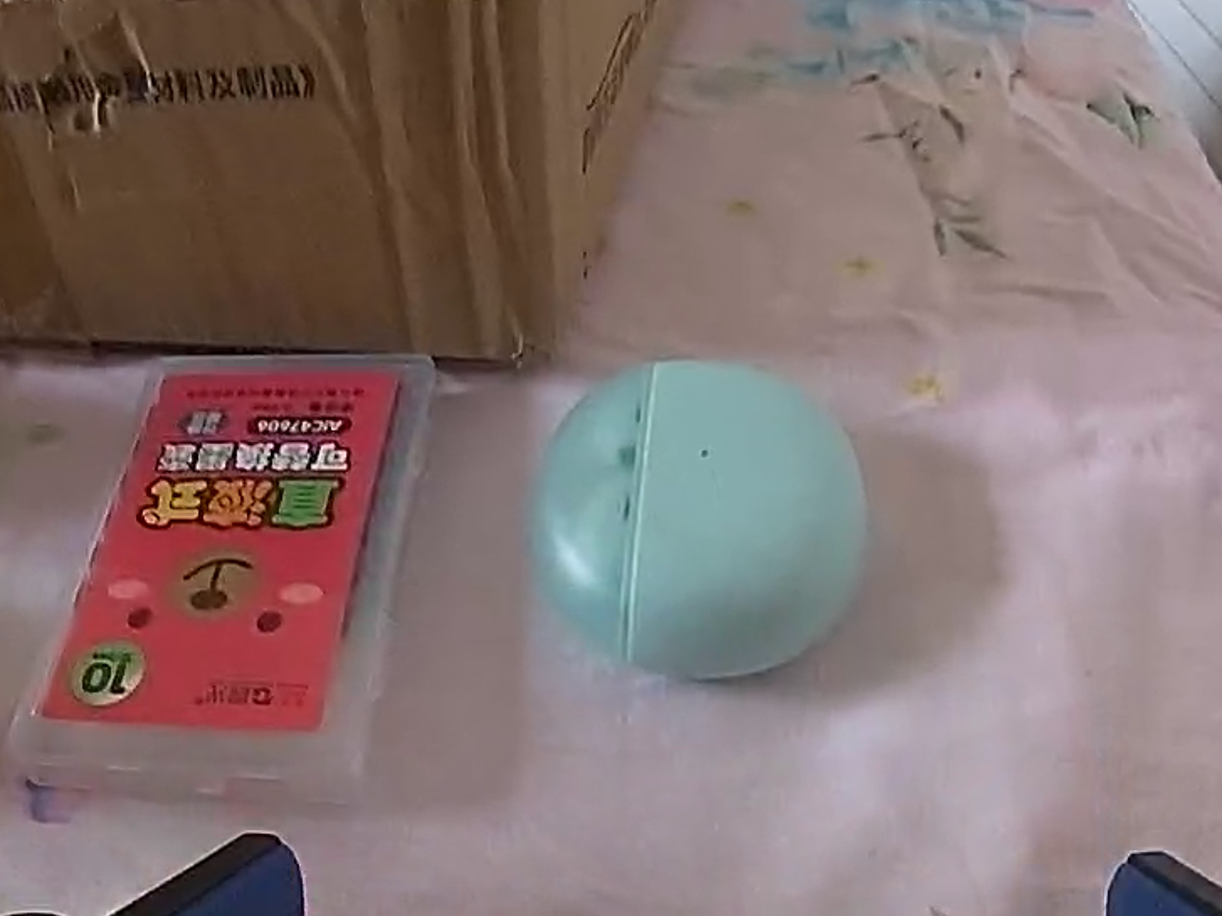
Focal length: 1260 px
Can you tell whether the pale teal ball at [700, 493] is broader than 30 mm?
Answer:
Yep
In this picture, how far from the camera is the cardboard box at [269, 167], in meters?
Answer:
About 0.192 m
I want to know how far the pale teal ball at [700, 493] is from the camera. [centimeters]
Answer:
About 18.3 cm
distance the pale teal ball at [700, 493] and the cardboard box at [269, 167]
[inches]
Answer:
About 3.6 in
